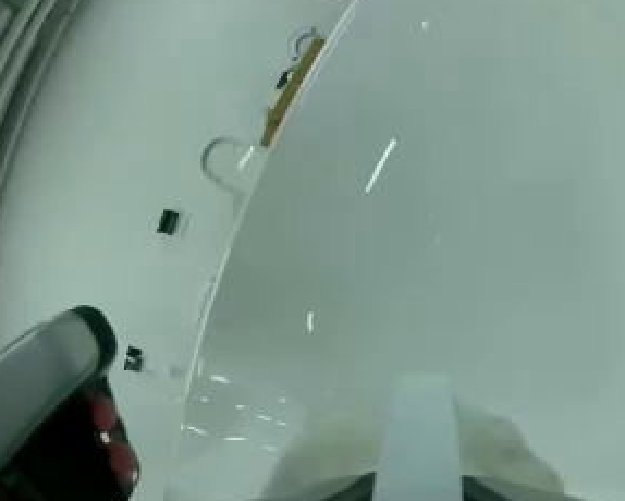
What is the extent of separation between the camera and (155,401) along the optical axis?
8.841 ft

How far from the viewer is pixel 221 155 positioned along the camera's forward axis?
2.33 m

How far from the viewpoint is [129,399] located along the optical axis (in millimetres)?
2661

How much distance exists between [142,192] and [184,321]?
1.00m

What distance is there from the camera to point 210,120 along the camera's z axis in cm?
250.4

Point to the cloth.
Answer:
(504,454)

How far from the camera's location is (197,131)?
2.50 m

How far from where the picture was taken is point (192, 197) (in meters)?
2.56

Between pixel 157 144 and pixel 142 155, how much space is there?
0.13m

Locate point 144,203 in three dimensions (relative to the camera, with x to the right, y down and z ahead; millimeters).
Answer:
(-1234, -361, 2514)

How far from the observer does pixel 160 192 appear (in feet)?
8.28

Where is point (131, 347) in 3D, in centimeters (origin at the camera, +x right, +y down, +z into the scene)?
(-148.9, 71.0, 262.2)

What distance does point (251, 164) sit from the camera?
89.69 inches
